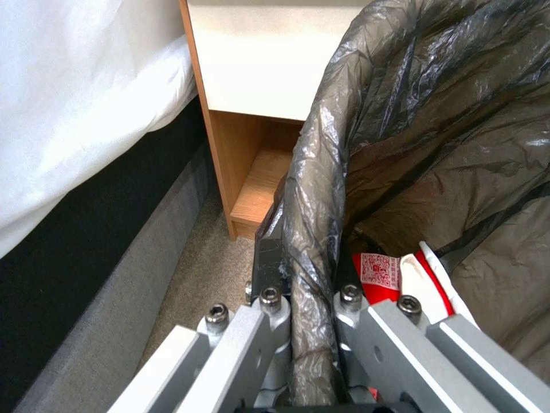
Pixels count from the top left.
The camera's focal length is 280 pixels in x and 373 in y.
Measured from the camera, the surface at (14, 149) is 25.4 cm away.
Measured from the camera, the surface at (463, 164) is 19.1 cm away.
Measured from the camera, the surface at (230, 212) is 60.1 cm away.
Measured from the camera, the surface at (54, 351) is 35.2 cm away.
